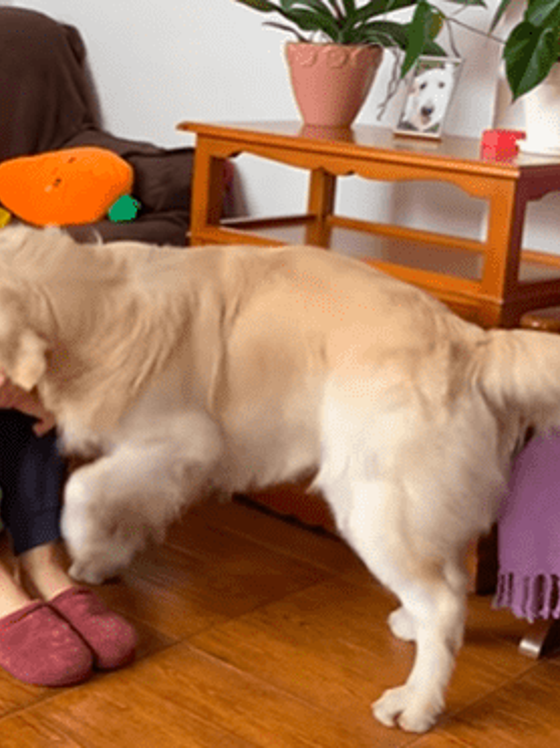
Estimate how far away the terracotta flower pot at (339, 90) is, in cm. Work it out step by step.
Endpoints: (284, 55), (383, 55)
Actual size ≈ 21.1 cm
Apparent size = 383 − 284 = 99 px
Focal length ≈ 1210 px
Depth = focal length × actual size / apparent size = 1210 × 21.1 / 99 = 257.9 cm
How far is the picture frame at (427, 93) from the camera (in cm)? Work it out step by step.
Endpoints: (436, 57), (417, 137)
Actual size ≈ 17.3 cm
Apparent size = √((436 − 417)² + (137 − 57)²) = 82 px
Depth = focal length × actual size / apparent size = 1210 × 17.3 / 82 = 255.3 cm
